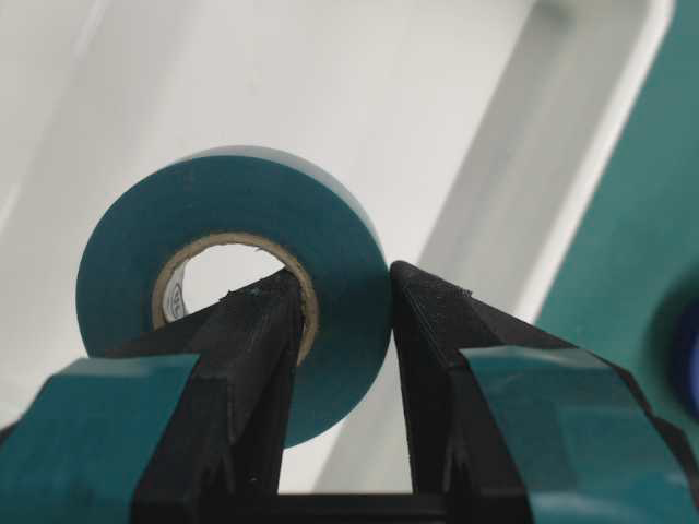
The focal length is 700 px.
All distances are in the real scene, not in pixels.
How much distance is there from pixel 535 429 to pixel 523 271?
17.7cm

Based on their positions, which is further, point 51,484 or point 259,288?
point 259,288

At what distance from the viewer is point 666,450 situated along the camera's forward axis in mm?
90

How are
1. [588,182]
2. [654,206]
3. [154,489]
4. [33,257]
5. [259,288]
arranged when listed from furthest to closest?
[654,206] > [33,257] > [588,182] > [259,288] > [154,489]

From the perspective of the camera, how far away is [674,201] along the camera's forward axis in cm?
29.6

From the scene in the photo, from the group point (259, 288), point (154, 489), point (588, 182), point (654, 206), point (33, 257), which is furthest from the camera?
point (654, 206)

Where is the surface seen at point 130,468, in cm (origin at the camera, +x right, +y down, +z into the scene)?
(-2.7, 2.7, 8.8)

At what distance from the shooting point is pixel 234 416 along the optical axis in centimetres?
9.8

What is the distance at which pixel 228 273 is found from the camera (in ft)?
0.917

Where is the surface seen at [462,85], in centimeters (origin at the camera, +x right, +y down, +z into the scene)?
(5.1, -7.0, 28.4)

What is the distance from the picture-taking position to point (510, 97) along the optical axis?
286mm

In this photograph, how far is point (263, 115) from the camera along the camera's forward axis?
277mm

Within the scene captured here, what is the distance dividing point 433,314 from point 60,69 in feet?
0.679

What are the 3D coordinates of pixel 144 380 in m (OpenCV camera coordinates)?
(-0.026, 0.016, 0.092)

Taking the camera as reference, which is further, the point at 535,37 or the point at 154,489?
the point at 535,37

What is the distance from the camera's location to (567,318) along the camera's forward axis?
0.971 ft

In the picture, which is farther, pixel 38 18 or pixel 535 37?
pixel 535 37

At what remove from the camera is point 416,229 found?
0.939 ft

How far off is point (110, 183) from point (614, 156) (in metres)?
0.207

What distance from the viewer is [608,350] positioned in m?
0.104

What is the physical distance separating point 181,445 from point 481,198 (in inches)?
8.75
